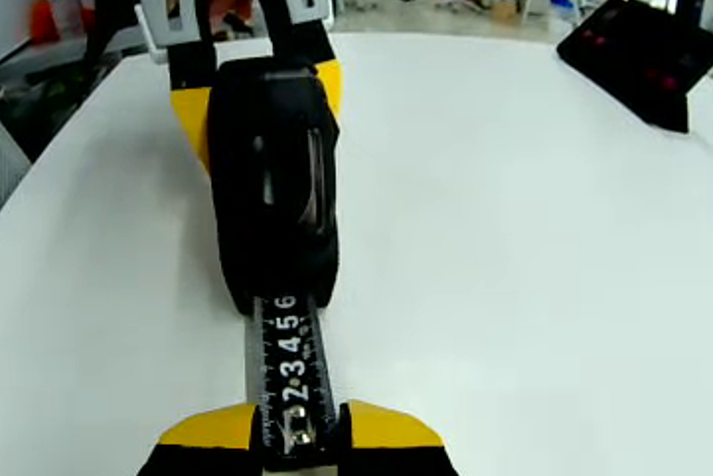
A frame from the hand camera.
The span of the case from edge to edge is 1.8 inches.
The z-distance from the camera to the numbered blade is 5.1 inches.
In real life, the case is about 3.5 inches long.
